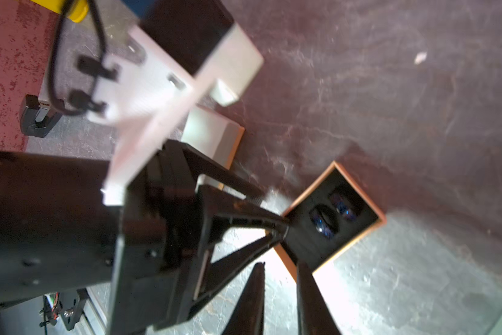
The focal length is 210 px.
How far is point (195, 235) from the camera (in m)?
0.095
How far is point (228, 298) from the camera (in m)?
0.207
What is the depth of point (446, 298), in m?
0.132
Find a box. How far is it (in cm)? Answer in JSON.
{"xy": [306, 245], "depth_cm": 15.7}
